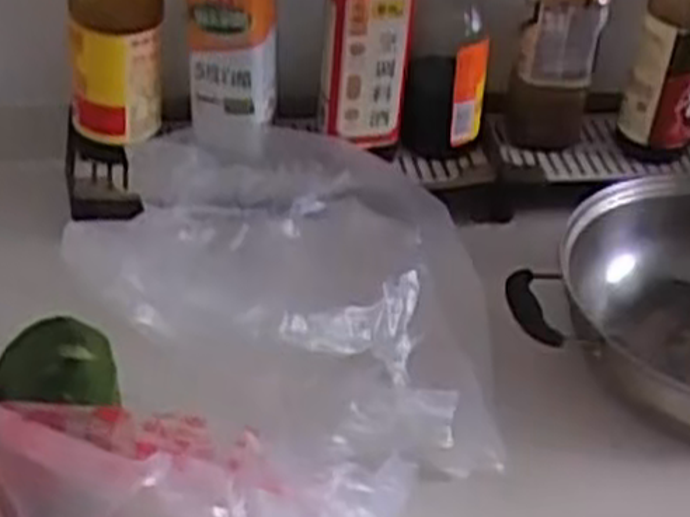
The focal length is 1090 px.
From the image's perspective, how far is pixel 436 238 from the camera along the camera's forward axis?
789mm

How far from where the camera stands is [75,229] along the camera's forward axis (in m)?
0.68

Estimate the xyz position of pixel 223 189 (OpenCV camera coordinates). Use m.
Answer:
(-0.087, -0.050, 0.794)

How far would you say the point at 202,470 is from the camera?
58.0cm

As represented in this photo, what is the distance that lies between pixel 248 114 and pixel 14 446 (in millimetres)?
346

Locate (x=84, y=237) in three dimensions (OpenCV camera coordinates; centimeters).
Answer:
(-15.6, -1.3, 66.8)

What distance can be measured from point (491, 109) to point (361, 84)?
147 millimetres

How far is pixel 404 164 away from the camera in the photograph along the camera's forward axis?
2.937ft

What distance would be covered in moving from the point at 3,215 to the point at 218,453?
402mm

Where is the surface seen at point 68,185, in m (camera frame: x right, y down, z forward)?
(-0.215, -0.057, 0.864)

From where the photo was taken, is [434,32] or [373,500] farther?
[434,32]

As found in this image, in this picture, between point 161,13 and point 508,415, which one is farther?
point 161,13

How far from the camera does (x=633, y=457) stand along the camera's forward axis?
71.0 centimetres

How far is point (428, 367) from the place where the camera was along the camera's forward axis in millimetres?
725

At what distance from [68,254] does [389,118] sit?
11.38 inches

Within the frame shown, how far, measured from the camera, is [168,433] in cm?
57.7

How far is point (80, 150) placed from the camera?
33.62 inches

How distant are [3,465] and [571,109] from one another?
52.4cm

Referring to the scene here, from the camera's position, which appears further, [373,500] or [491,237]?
[491,237]

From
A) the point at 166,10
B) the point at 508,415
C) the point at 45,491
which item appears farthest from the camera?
the point at 166,10

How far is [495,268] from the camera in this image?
0.90 metres

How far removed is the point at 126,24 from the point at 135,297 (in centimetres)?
26.8

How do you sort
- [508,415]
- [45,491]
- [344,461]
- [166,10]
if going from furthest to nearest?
1. [166,10]
2. [508,415]
3. [344,461]
4. [45,491]
